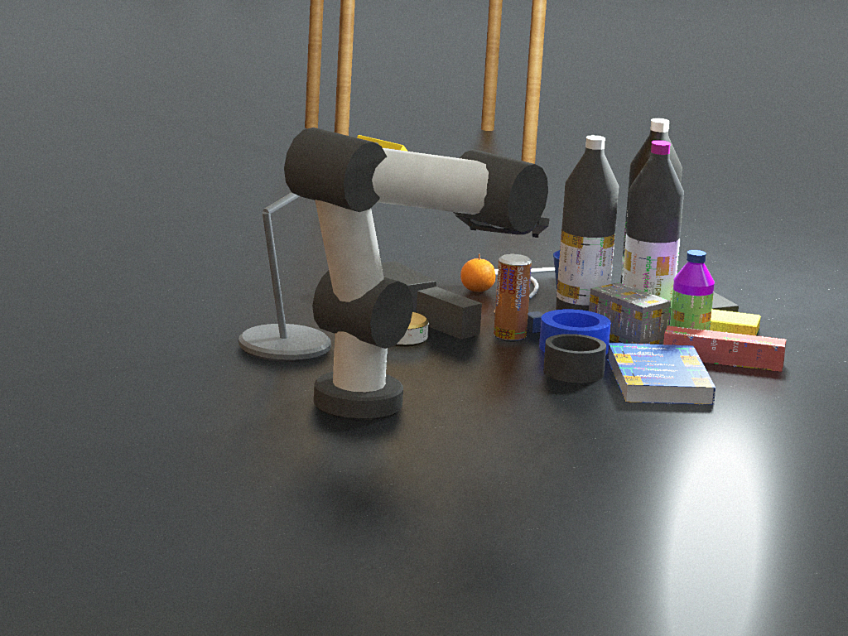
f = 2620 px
distance camera the sponge at 734,322
429 cm

Estimate depth: the can at 513,297.
418 cm

Which one's further back, the box at 730,348 or the surface at 405,623?
The box at 730,348

So how far away from us is the bottle at 692,294 in this picture?
419 cm

The sponge at 734,322 from the can at 513,297, distance?
38 cm

